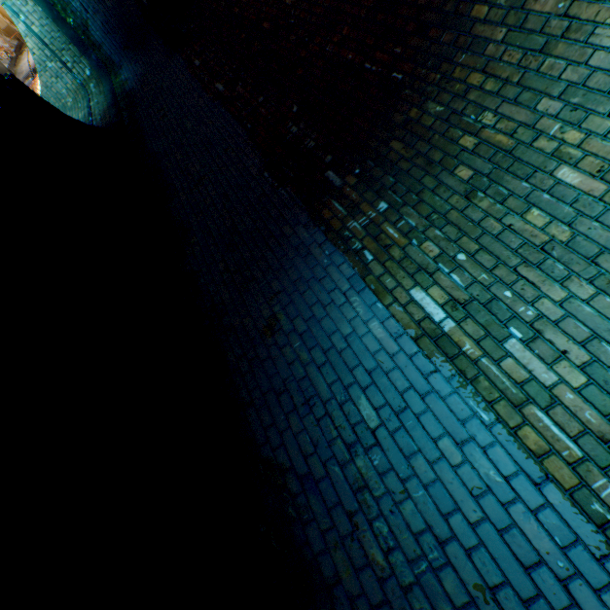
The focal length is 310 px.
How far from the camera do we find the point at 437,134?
2491mm

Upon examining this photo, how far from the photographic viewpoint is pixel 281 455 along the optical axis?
209 centimetres

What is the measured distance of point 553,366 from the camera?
5.47 feet

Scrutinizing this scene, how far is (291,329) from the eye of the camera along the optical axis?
8.16ft

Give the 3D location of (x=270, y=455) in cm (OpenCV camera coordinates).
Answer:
(-23, 102, 212)

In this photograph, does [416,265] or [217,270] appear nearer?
[416,265]

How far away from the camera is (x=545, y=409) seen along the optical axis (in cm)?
161

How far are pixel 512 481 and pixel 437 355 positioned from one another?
72 cm

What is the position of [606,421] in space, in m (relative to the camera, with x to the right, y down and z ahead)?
(1.45, 0.56, 1.49)

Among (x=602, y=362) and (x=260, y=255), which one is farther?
(x=260, y=255)

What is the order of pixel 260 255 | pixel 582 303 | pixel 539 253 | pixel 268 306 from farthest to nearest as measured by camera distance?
pixel 260 255 → pixel 268 306 → pixel 539 253 → pixel 582 303

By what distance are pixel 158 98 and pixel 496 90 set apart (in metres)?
6.05

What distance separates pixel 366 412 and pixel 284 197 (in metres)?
2.23

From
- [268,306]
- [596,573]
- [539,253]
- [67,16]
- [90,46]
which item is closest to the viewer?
[596,573]

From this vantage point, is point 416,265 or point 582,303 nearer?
point 582,303

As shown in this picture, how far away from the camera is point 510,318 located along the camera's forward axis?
6.05 ft

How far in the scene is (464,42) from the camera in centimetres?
239

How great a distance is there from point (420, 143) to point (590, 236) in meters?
1.42

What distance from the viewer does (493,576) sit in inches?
57.2

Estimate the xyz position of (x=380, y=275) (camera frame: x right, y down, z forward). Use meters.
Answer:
(0.57, -0.22, 2.34)

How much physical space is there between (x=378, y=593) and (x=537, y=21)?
353cm

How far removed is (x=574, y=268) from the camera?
176cm

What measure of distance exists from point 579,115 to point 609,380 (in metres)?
1.55
